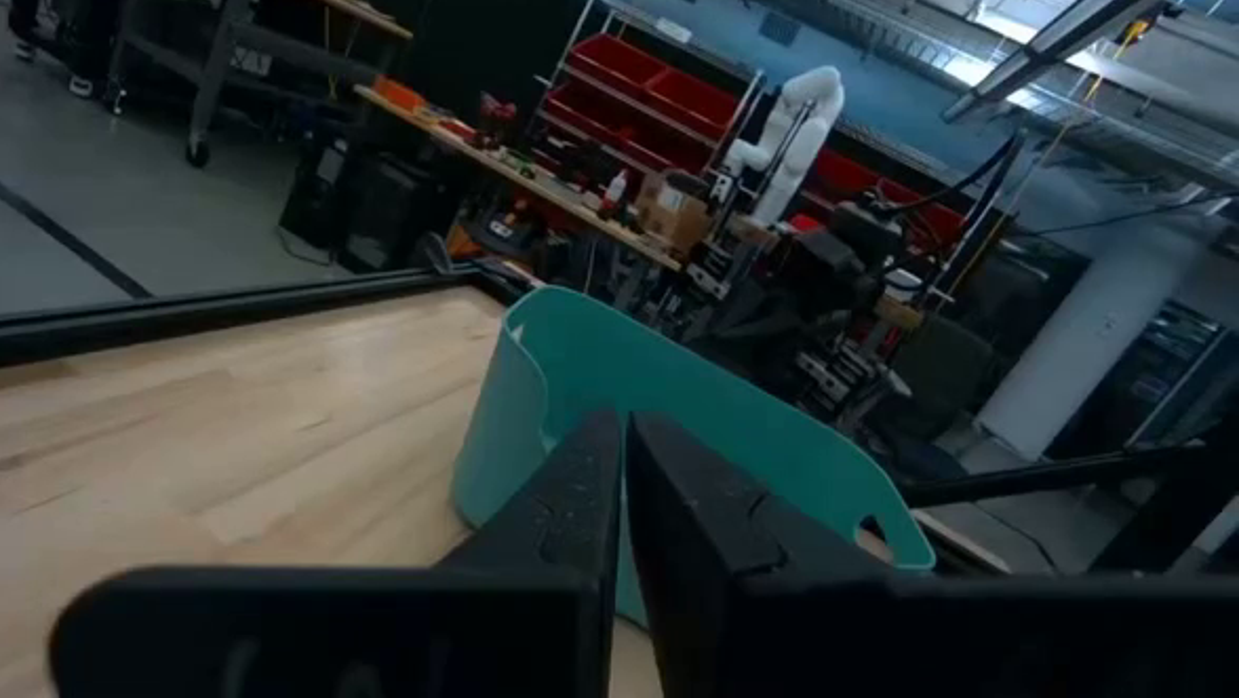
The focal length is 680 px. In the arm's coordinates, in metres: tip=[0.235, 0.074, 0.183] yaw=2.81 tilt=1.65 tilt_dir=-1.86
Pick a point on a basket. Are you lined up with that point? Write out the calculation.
Basket: pixel (738, 429)
Where the gripper would land if lowered vertically: below the picture
Offset right in the picture ≈ 0.178 m
Offset up in the picture ≈ 0.381 m
Picture right, in the arm's axes = (cos(yaw), sin(yaw)) = (cos(2.81), sin(2.81)) = (-0.946, 0.326)
Picture up, in the arm's axes = (-sin(yaw), cos(yaw)) = (-0.326, -0.946)
Move = offset right × picture right + offset up × picture up = 0.178 × (-0.946, 0.326) + 0.381 × (-0.326, -0.946) = (-0.293, -0.302) m
New position = tip + move = (0.235, 0.074) + (-0.293, -0.302) = (-0.058, -0.228) m
Distance to move = √((-0.293)² + (-0.302)²) = 0.421 m
Lined up (within 0.02 m)? 0.421 ≥ 0.02, so no
